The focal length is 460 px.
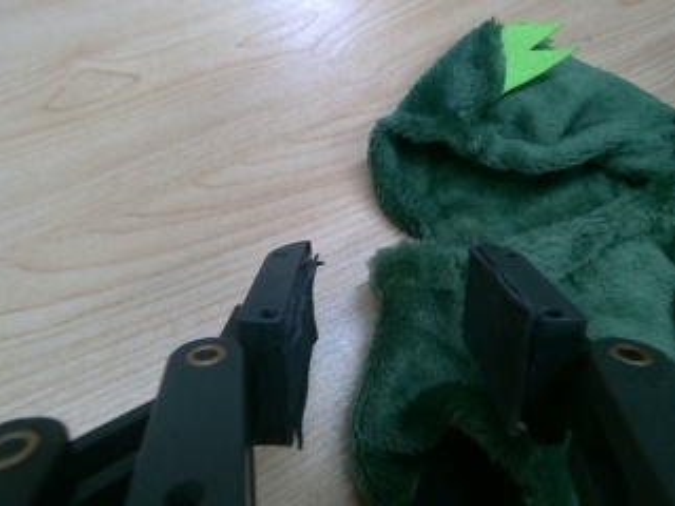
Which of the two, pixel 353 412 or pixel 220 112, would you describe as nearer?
pixel 353 412

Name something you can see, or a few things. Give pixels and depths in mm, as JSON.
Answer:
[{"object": "green fleece", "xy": [635, 199], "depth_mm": 134}]

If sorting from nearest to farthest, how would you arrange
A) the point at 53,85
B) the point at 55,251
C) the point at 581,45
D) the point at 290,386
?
the point at 290,386, the point at 55,251, the point at 53,85, the point at 581,45

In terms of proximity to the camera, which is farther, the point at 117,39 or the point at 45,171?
the point at 117,39

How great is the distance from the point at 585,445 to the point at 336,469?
0.066 metres

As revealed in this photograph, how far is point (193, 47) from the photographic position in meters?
0.168

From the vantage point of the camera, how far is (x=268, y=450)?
113 mm

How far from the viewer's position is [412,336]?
0.109 metres

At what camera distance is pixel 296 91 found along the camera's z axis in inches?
6.43

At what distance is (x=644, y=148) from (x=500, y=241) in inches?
2.55

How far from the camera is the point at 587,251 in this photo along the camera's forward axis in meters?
0.127

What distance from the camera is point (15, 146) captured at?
0.467 feet

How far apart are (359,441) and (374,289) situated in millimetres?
38

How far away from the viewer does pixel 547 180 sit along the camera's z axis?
0.490 ft

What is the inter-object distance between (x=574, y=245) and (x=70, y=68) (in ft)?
0.565

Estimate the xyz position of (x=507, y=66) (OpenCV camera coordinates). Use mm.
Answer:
(56, -61, 149)

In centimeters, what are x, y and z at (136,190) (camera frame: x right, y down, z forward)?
(-6.1, -1.9, 14.0)

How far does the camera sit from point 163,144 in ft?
0.487
